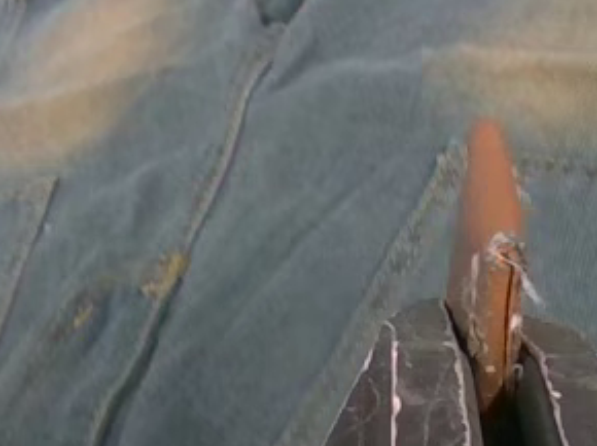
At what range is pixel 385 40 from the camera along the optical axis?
1.107 ft

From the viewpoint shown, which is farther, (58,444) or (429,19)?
(429,19)

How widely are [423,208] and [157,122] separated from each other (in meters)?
0.143

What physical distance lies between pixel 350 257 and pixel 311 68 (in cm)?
10.4

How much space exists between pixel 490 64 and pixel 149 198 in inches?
5.60

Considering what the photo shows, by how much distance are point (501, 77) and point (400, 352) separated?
240 mm

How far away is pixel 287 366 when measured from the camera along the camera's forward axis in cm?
24.5

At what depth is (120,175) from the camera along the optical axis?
0.345 meters

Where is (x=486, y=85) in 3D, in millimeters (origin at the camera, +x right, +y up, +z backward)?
(71, 51, -296)

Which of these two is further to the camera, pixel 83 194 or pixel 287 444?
pixel 83 194

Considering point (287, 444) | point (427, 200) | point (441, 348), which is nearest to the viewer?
point (441, 348)

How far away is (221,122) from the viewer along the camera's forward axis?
0.335m

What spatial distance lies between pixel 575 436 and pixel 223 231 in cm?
23.6

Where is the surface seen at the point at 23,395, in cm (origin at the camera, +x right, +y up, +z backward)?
(-8.9, -5.7, -27.8)

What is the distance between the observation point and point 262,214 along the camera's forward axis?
0.294 meters

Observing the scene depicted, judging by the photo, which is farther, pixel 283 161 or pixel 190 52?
pixel 190 52

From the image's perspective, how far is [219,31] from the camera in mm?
382

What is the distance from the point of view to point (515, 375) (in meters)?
0.078

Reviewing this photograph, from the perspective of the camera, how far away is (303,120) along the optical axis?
1.038ft

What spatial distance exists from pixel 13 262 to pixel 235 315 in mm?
119

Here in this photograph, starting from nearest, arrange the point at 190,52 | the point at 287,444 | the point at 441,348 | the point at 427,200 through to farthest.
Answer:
the point at 441,348 → the point at 287,444 → the point at 427,200 → the point at 190,52

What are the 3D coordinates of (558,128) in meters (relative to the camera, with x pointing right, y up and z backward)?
(0.089, 0.032, -0.267)

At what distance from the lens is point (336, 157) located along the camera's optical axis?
0.298 meters
